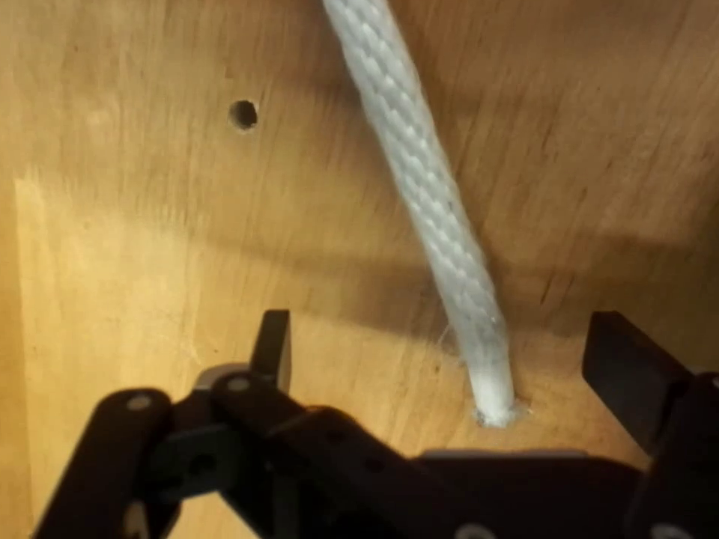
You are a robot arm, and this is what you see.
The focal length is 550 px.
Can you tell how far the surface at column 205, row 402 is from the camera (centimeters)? Around 11.4 cm.
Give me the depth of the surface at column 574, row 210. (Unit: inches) The camera is 6.6 in from the surface at column 574, row 210.
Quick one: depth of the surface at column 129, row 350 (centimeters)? 22.3 cm.
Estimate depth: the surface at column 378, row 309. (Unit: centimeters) Its depth is about 19.4 cm.
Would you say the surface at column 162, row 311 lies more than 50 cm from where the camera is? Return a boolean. false
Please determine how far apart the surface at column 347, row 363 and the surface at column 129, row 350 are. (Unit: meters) Estimated: 0.092 m.
